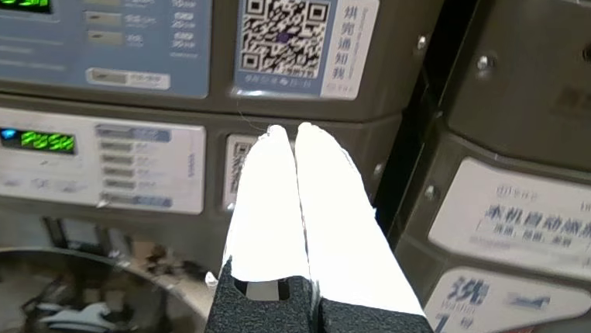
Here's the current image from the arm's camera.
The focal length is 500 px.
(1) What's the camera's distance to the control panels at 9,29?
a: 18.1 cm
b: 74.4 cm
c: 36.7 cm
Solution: c: 36.7 cm
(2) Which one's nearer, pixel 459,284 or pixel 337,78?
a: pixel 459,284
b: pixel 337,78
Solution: b: pixel 337,78
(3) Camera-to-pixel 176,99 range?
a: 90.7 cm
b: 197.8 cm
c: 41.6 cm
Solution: c: 41.6 cm
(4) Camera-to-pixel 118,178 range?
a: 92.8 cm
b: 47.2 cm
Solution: b: 47.2 cm
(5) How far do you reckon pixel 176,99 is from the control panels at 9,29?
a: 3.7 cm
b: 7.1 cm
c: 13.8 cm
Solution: c: 13.8 cm
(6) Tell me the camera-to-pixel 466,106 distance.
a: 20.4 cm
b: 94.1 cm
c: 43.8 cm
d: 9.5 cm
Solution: c: 43.8 cm
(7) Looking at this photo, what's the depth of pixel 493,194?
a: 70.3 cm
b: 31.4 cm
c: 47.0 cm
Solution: c: 47.0 cm
